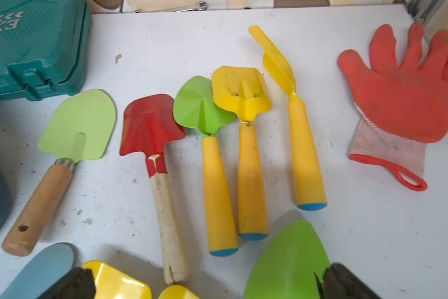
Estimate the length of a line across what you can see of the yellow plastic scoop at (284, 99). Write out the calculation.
True size: about 18.5 cm
Edges: (268, 38), (315, 209)
Size in pixels = sqrt((315 - 268)^2 + (209 - 38)^2) = 177 px
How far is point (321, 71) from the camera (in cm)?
31.3
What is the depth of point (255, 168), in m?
0.222
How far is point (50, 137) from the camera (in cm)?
28.1
